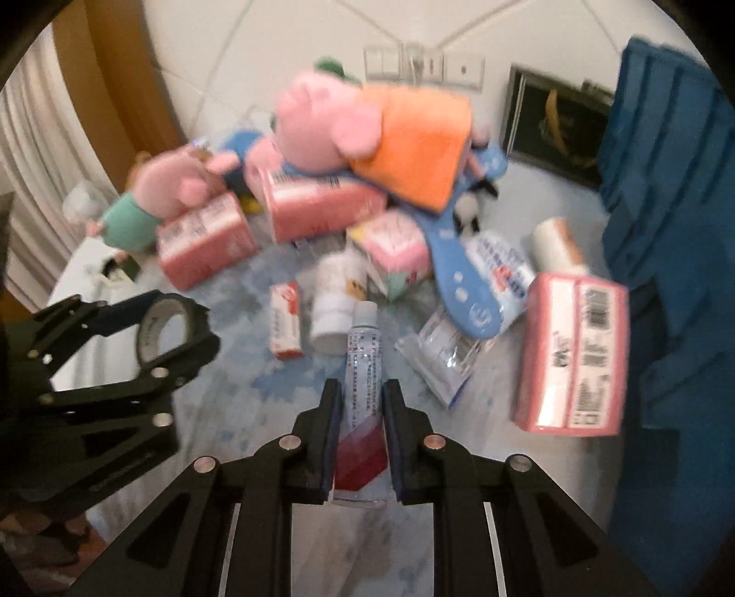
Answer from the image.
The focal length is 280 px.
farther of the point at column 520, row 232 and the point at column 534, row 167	the point at column 534, row 167
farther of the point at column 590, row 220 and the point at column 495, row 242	the point at column 590, row 220
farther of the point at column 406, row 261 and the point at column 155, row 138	the point at column 155, row 138
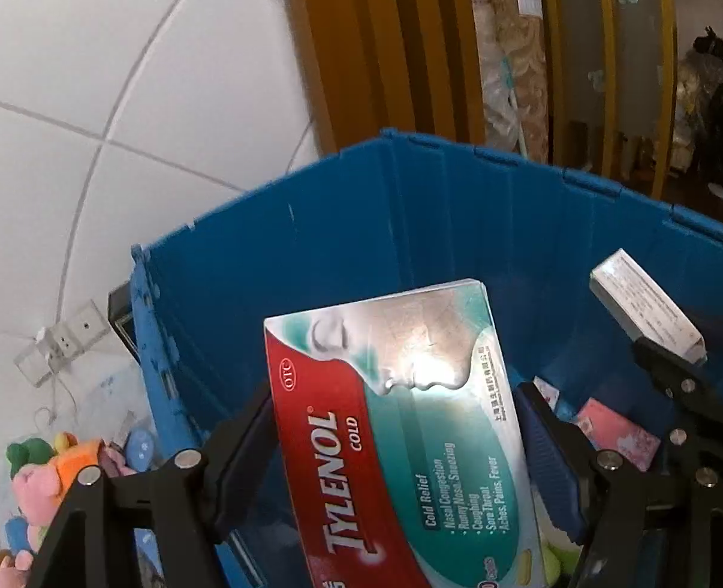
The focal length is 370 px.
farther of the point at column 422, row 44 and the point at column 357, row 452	the point at column 422, row 44
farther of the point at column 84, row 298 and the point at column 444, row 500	the point at column 84, row 298
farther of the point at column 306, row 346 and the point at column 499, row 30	the point at column 499, row 30
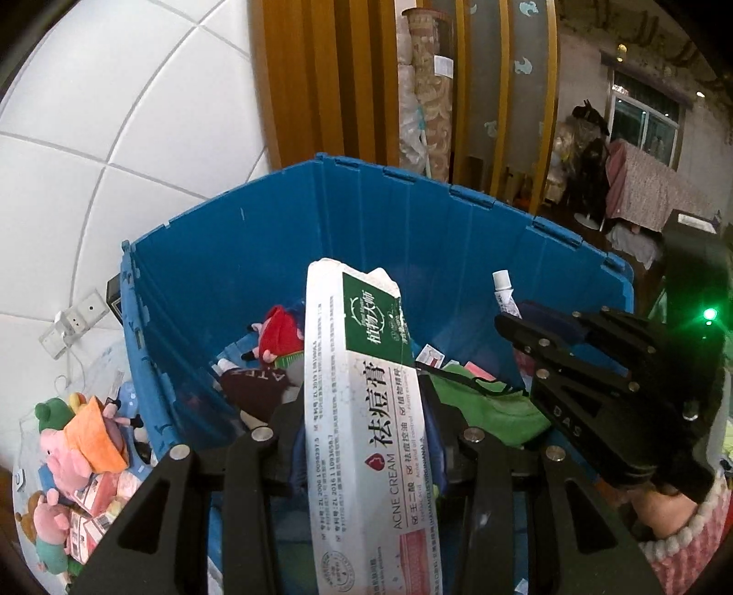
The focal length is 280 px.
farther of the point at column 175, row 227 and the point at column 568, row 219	the point at column 568, row 219
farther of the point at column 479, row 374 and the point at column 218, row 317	the point at column 218, row 317
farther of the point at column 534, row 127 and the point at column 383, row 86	the point at column 534, row 127
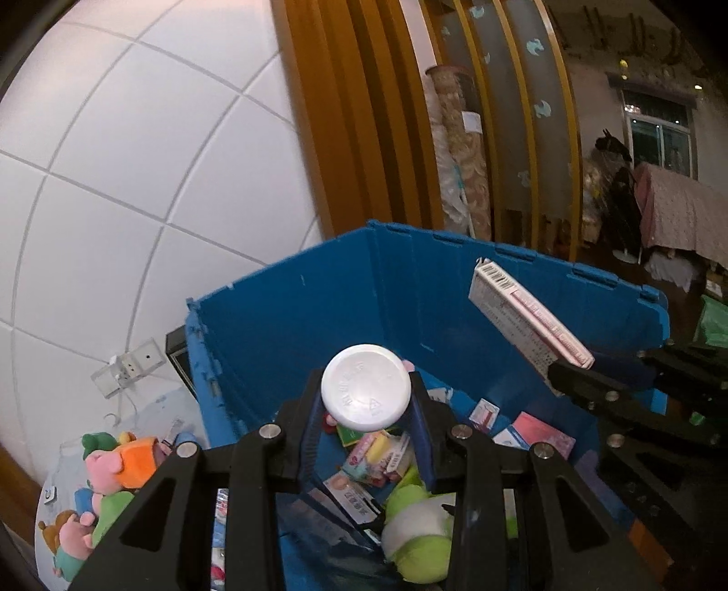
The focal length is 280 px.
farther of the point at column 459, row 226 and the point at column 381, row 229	the point at column 459, row 226
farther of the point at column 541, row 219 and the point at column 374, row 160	the point at column 541, row 219
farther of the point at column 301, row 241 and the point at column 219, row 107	the point at column 301, row 241
